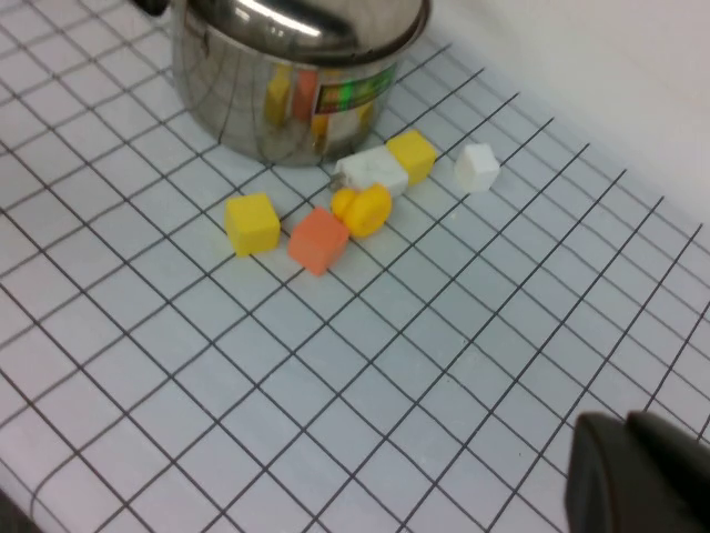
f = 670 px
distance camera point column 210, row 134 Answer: Roughly 62.2cm.
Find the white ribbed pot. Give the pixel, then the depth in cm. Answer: I can't tell, because I don't see any white ribbed pot.
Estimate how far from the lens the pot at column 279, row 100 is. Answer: Approximately 55.1cm.
